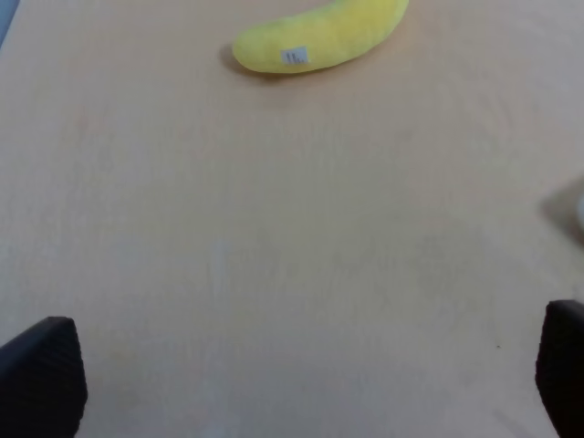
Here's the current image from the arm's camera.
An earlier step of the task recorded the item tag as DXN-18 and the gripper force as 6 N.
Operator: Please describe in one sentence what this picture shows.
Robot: A yellow banana-shaped object with a small pale label lies on a light-coloured flat surface, with two dark gripper tips at the lower corners and part of a pale object at the right edge.
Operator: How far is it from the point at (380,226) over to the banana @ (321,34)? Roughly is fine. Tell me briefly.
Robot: Close to 17 cm.
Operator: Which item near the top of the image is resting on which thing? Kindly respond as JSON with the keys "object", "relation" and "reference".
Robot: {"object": "yellow banana-shaped object", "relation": "on", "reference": "light-coloured flat surface"}
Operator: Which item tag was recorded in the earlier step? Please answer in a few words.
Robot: Item tag DXN-18
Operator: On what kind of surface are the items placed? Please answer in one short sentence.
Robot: The items are on a flat, light beige surface.
